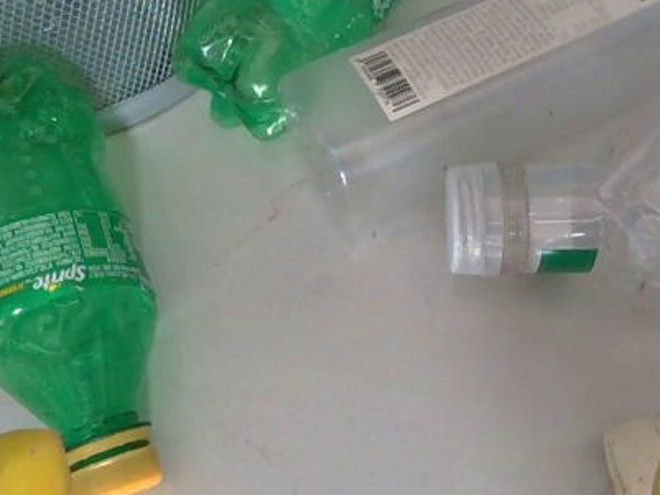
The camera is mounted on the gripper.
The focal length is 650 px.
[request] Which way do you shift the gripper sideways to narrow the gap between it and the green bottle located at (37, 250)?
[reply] left
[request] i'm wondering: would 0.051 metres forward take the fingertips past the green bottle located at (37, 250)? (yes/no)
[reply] no
